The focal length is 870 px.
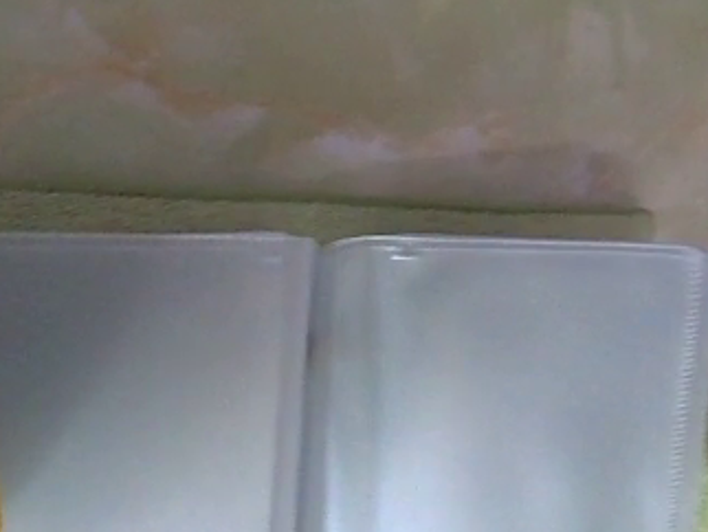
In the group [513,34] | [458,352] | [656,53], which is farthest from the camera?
[656,53]

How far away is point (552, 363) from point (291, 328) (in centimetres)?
4.3

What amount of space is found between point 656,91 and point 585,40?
25 mm

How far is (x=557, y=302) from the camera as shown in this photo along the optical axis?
134 mm

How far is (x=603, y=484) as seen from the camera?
145 mm

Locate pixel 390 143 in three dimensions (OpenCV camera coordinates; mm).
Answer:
(6, -20, 138)

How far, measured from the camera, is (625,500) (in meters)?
0.147

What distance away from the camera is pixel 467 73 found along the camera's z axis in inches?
5.73

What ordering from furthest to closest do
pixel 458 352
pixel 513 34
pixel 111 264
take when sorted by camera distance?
pixel 513 34 > pixel 458 352 > pixel 111 264

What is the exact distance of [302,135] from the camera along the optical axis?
0.129 m

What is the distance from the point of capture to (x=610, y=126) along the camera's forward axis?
0.169 meters

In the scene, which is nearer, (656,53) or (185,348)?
(185,348)

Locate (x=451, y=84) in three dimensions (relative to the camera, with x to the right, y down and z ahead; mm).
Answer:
(17, -31, 144)

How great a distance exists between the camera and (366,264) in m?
0.123

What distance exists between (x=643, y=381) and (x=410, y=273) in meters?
0.048

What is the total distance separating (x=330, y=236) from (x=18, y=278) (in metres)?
0.048

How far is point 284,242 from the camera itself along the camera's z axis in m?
0.117

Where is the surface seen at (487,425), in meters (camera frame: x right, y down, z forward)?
(0.020, 0.024, 0.133)

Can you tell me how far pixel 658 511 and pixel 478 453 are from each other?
41 millimetres

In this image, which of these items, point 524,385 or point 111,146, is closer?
point 111,146

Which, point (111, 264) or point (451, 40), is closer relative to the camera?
point (111, 264)

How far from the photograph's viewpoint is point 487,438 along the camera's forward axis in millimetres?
133
